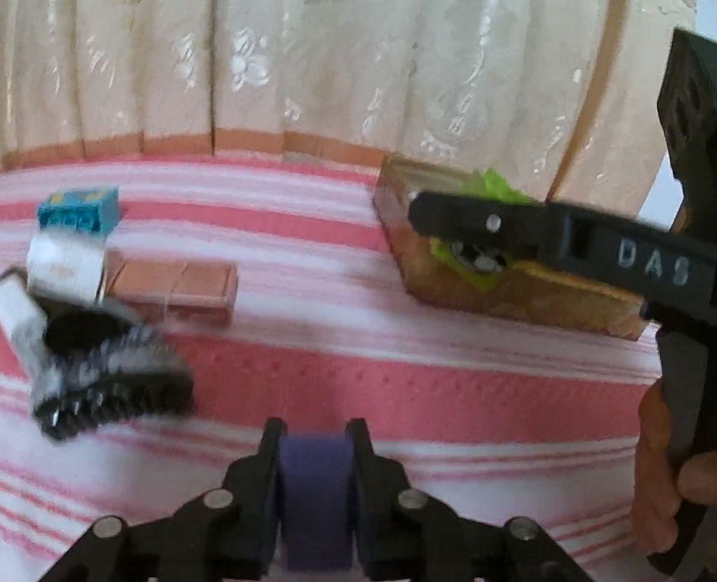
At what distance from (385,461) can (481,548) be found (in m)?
0.037

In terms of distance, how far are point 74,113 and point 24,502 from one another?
1.600 feet

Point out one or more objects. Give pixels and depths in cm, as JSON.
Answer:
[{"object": "tin", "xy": [452, 288], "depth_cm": 24.4}, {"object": "green brick", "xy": [497, 184], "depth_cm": 14.1}, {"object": "black bristle brush", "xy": [111, 372], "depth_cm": 11.3}, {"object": "blue brick", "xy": [78, 214], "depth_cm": 21.6}, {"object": "white box", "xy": [66, 267], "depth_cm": 12.8}, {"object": "brown flat case", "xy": [183, 285], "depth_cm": 18.0}]

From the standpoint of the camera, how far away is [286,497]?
8.5 centimetres

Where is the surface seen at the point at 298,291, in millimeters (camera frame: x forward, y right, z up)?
(229, -38, 0)

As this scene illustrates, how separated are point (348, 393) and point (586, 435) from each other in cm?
15.4

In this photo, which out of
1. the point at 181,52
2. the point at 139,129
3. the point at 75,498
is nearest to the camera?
the point at 75,498

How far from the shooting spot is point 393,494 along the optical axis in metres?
0.078

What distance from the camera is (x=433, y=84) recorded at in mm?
428

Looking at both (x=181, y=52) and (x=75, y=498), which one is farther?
(x=181, y=52)

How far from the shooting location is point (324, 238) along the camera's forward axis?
0.296 metres

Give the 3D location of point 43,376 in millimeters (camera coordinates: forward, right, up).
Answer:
(100, -122, -29)

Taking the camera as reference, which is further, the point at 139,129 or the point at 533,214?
the point at 139,129

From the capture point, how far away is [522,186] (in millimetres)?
533

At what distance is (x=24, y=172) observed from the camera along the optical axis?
329 millimetres

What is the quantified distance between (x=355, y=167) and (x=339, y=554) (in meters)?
0.462

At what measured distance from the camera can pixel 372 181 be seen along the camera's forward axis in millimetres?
459

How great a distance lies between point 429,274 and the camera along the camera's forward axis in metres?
0.239
